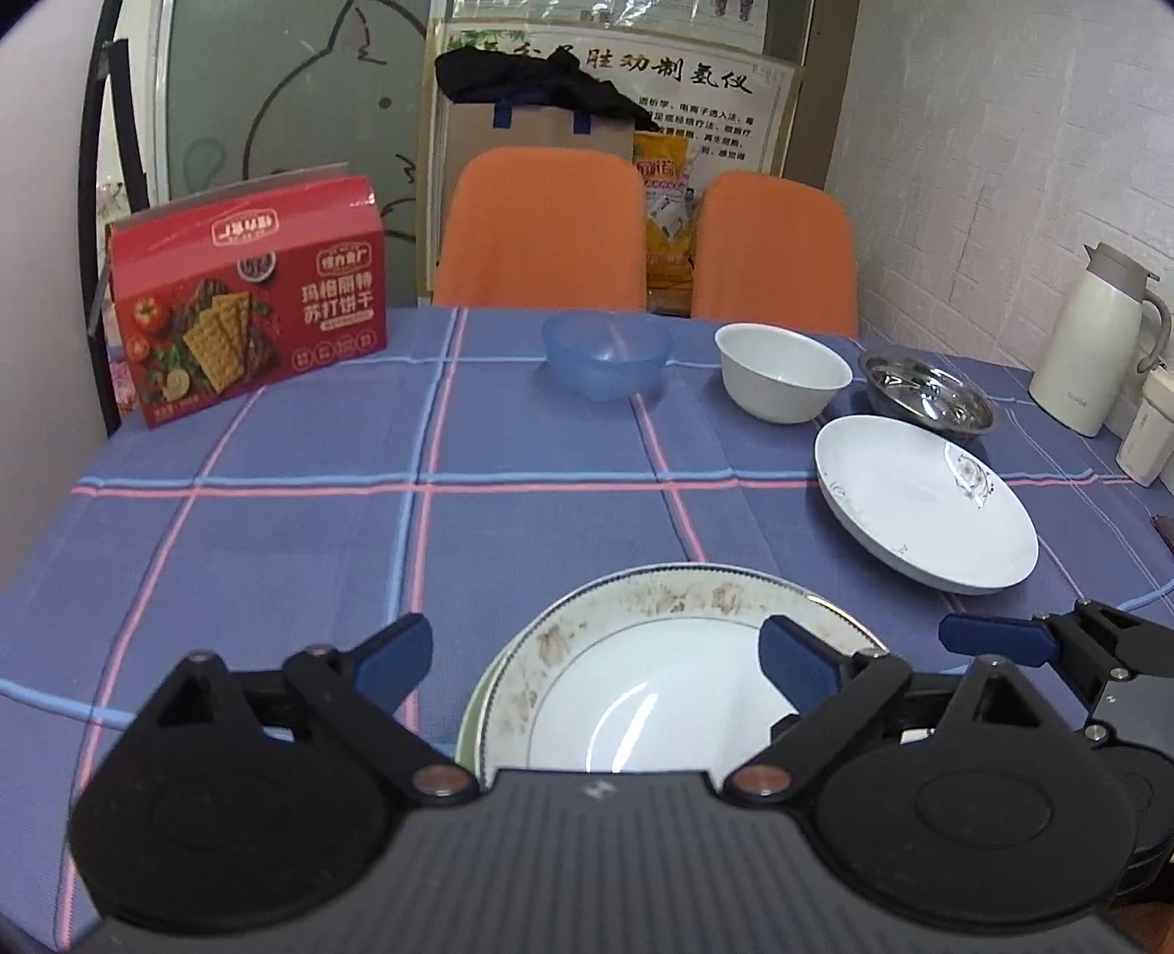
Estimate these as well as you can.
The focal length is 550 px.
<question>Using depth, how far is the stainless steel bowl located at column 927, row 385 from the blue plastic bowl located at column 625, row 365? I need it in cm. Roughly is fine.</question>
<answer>About 30 cm apart.</answer>
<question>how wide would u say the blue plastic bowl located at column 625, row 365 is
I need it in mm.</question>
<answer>Something like 88 mm.</answer>
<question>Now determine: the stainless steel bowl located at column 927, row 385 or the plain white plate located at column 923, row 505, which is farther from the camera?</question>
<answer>The stainless steel bowl is the farther one.</answer>
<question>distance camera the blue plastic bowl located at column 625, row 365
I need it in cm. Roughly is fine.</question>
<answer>37 cm, roughly.</answer>
